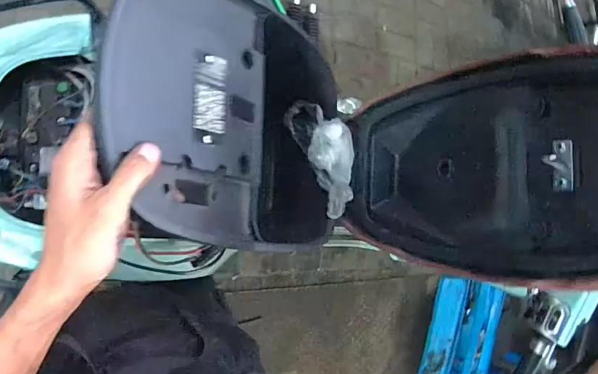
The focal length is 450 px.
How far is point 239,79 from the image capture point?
42.4 centimetres

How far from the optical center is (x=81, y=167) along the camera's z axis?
0.904ft

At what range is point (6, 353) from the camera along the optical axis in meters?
0.245

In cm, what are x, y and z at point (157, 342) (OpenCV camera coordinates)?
(-12.9, 14.4, 38.6)

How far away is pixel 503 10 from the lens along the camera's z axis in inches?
81.97

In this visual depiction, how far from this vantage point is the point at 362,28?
1.653 metres

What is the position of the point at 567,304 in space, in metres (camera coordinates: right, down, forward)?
(0.432, 0.157, 0.600)

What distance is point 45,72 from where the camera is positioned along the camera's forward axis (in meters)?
0.544

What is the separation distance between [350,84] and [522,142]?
1.081m

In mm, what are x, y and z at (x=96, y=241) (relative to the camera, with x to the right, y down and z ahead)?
(-131, 34, 271)

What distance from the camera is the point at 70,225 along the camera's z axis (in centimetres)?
26.5

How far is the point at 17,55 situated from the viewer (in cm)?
52.7

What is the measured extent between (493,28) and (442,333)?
1.492 m

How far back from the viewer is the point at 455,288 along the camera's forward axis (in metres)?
1.785
